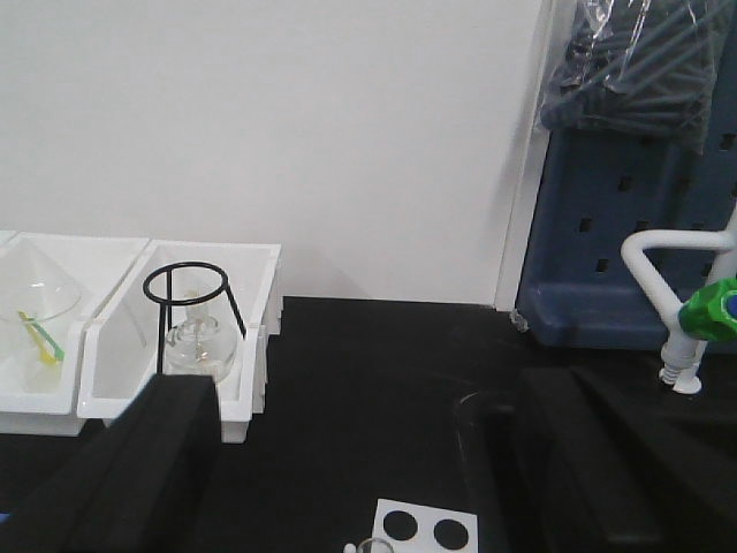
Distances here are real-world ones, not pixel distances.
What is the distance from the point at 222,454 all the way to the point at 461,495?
0.226 m

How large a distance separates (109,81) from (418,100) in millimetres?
356

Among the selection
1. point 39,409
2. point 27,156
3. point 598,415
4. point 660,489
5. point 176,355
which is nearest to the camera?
point 660,489

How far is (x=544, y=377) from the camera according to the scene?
108mm

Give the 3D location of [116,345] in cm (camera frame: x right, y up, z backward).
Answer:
(-24.5, -8.3, -55.8)

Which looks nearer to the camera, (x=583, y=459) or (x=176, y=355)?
(x=583, y=459)

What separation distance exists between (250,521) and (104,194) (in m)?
0.452

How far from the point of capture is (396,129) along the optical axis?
0.682 metres

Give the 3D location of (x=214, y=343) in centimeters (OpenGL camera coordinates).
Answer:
(-16.2, -8.9, -60.2)

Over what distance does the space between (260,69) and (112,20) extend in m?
0.166

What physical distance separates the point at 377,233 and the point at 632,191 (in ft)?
1.031

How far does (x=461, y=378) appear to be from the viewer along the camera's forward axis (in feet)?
2.154

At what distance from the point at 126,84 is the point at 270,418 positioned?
414 millimetres

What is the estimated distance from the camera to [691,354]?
45.2 centimetres

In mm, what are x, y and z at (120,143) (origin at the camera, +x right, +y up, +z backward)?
(-301, 141, -692)

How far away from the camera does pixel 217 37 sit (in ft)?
2.078

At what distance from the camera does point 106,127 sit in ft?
2.240

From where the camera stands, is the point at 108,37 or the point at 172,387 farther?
the point at 108,37

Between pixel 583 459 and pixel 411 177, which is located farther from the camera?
pixel 411 177

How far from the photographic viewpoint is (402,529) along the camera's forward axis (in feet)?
1.249

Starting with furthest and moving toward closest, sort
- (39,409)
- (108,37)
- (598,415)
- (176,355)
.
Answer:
(108,37) > (176,355) > (39,409) > (598,415)

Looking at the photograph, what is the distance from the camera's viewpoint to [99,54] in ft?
2.112

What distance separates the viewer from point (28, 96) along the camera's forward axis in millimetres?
667
